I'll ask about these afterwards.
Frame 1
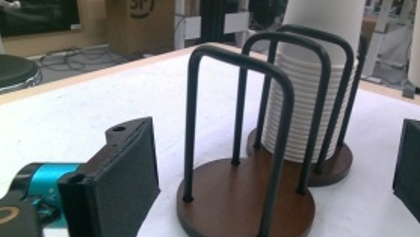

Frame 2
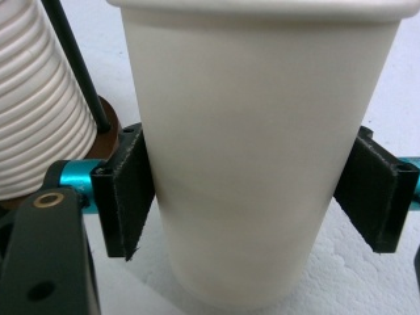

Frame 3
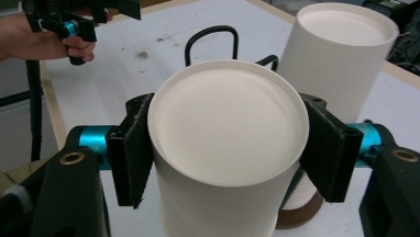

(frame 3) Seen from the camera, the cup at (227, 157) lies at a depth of 80 millimeters.
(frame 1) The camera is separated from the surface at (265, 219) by 205 millimeters.
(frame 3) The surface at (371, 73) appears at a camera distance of 145 millimeters.
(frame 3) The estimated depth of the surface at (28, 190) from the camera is 64 millimeters.
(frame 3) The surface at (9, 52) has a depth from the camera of 336 millimeters.
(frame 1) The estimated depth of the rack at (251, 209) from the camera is 241 millimeters.
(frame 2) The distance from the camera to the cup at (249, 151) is 57 millimeters.
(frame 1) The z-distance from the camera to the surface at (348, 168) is 299 millimeters.
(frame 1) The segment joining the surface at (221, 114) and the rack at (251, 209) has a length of 189 millimeters.
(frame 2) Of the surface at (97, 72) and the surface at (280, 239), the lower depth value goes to the surface at (280, 239).
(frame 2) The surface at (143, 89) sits 62 millimeters from the camera.
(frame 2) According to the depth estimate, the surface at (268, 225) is 70 millimeters from the camera.
